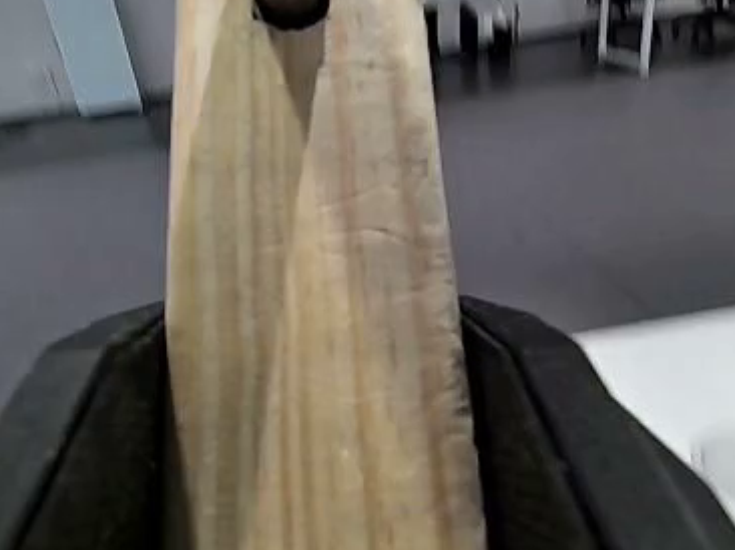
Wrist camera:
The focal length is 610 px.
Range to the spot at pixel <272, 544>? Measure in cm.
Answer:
7.2
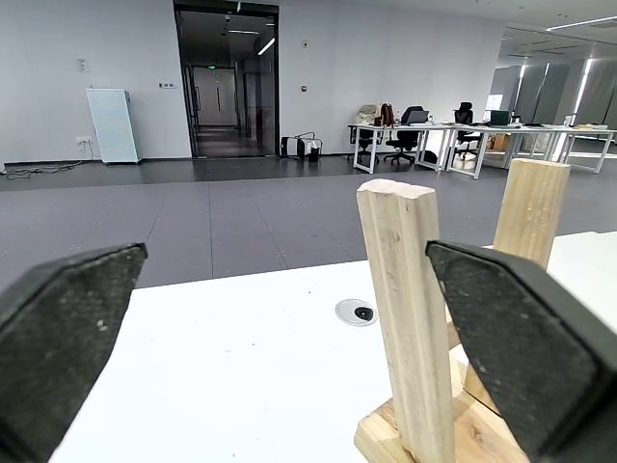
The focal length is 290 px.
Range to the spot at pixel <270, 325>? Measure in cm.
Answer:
41.6
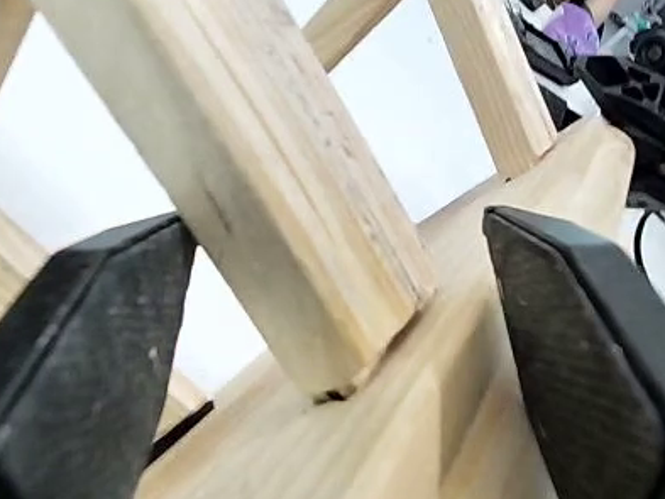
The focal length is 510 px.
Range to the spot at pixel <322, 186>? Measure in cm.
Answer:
8.7
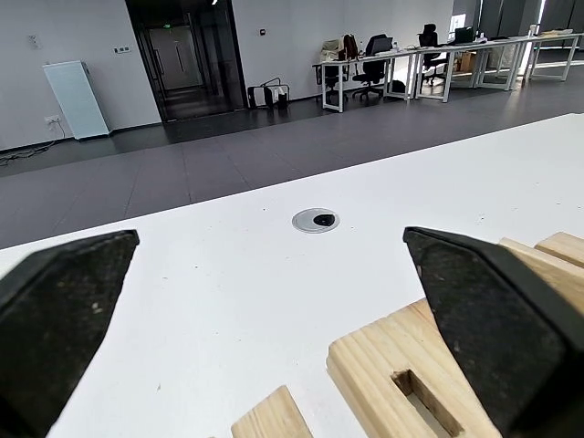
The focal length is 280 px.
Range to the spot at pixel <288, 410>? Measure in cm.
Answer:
15.5
